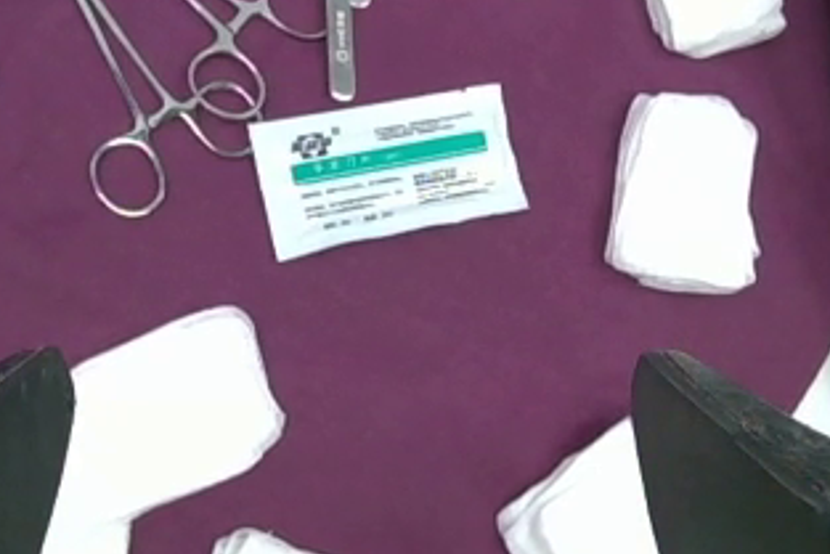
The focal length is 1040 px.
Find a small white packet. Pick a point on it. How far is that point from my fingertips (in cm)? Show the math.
Where the fingertips would meet: at (348, 369), depth: about 14.9 cm
Small white packet: at (367, 173), depth: about 36.7 cm
Forward = object depth - fingertip depth = 36.7 - 14.9 = 21.8 cm
Right of the fingertips: about -0.2 cm
Down from the fingertips: about -4.5 cm
Distance = sqrt(forward^2 + right^2 + down^2) = sqrt(21.8^2 + (-0.2)^2 + (-4.5)^2) = 22.3 cm
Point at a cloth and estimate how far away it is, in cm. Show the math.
Location: (680, 234)
Edges: (681, 288), (693, 95)
Size in pixels = sqrt((693 - 681)^2 + (288 - 95)^2) = 193 px
Actual size: about 7.3 cm
Depth = focal length * actual size / size in pixels = 1040 * 7.3 / 193 = 39.3 cm
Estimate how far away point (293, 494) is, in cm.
35.0
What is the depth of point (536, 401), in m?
0.372
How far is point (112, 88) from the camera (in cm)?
35.5
